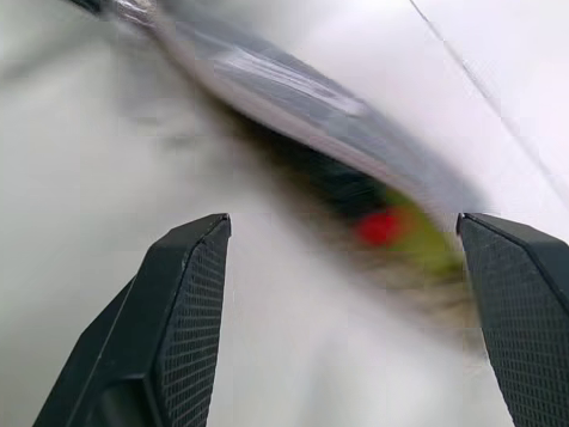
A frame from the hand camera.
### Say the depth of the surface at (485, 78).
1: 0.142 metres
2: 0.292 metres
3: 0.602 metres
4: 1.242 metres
2

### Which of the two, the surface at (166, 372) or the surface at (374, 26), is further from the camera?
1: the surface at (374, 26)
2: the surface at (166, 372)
1

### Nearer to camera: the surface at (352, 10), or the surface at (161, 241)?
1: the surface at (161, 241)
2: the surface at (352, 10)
1

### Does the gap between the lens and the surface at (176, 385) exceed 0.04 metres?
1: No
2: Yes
2

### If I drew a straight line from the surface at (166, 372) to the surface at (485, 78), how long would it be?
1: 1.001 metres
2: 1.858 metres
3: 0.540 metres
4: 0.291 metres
4

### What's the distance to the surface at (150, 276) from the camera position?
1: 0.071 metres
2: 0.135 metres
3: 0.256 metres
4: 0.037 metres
1

